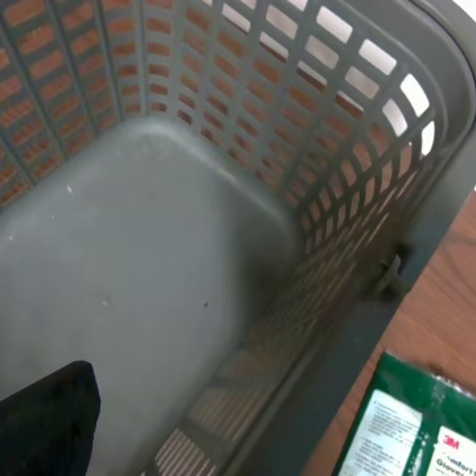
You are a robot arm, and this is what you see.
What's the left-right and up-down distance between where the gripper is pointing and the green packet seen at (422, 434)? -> right: 4.6 inches, down: 10.6 inches
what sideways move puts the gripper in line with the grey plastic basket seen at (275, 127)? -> left: 0.8 inches
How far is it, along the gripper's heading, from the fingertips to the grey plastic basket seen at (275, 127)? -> approx. 12.2 inches
